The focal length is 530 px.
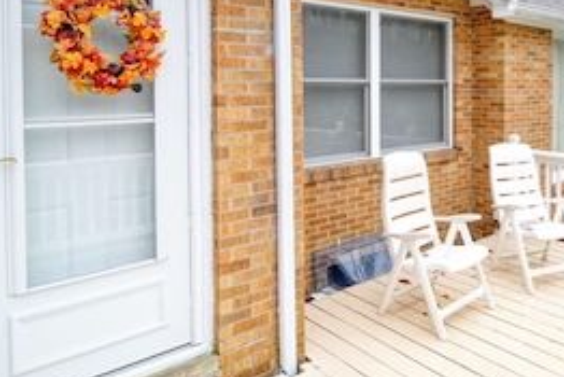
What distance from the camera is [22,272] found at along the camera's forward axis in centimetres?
298

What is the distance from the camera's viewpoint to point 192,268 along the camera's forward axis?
3.37m

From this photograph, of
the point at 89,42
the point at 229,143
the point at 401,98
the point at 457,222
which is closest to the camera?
the point at 89,42

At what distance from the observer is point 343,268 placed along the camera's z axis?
517cm

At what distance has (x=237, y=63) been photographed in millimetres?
3187

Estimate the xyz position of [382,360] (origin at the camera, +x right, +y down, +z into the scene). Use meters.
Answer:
(0.70, 1.13, 3.74)

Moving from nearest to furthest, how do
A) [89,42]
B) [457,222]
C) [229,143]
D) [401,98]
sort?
[89,42] → [229,143] → [457,222] → [401,98]

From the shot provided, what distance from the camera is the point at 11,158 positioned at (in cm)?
286

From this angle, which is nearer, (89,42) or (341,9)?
(89,42)

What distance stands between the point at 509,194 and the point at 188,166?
318 cm

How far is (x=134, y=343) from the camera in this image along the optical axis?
3312 millimetres

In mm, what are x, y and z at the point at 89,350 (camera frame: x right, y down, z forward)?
(-883, 759, 3206)

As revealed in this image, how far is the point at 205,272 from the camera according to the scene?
339cm

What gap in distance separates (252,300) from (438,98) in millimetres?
3437

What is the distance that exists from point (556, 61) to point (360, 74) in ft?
11.3

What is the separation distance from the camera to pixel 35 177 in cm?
299

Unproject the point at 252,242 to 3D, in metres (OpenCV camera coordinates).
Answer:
(-0.13, 0.30, 3.43)

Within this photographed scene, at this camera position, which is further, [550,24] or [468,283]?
[550,24]

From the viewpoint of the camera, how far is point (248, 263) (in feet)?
11.3

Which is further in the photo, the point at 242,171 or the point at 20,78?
the point at 242,171

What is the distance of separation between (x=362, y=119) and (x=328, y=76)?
0.61 m

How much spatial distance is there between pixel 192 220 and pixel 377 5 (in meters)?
2.91

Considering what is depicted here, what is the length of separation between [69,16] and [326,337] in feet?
8.93
